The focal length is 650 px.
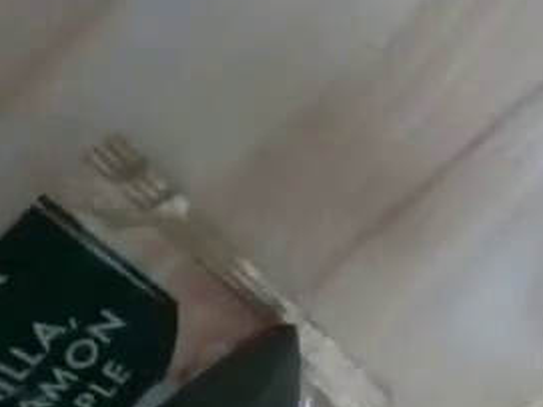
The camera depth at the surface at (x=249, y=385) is 0.081 metres.
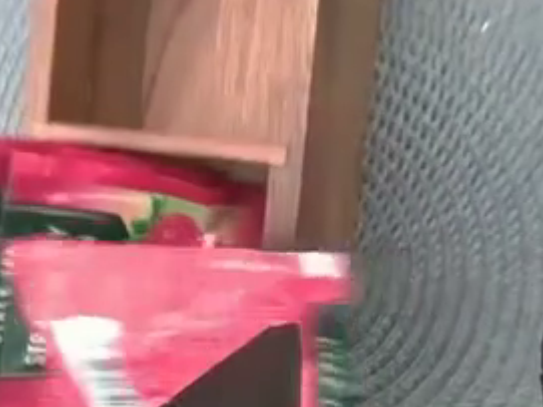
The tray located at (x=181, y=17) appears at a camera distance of 0.198 metres.
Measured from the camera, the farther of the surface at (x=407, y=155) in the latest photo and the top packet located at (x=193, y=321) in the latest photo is the surface at (x=407, y=155) in the latest photo.
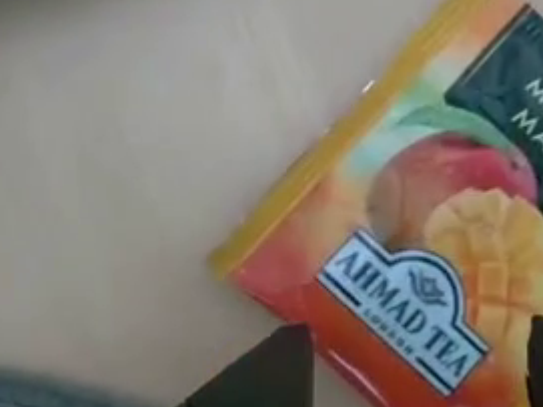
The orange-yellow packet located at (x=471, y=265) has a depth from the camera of 0.123 metres.
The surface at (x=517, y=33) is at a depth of 0.124 metres.
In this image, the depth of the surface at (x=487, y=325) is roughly 0.122 metres.
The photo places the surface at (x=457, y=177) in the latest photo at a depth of 0.124 metres.
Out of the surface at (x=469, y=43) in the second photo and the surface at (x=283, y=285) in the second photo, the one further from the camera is the surface at (x=469, y=43) in the second photo.
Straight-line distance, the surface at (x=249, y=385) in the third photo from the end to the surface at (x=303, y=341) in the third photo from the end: 0.036 metres.
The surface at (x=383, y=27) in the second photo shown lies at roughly 0.191 metres from the camera.
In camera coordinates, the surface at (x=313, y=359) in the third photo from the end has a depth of 0.117 metres.
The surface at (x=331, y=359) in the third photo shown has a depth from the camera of 0.125 metres.
